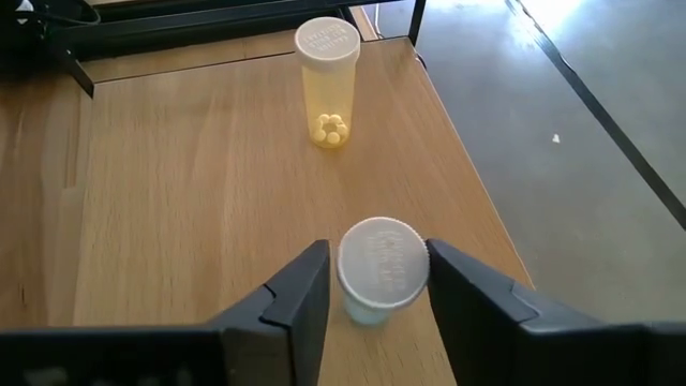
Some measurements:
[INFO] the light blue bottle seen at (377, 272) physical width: 2.6 cm
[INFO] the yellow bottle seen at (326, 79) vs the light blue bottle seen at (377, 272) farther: The yellow bottle
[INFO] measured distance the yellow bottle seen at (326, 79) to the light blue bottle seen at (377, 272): 8.8 cm
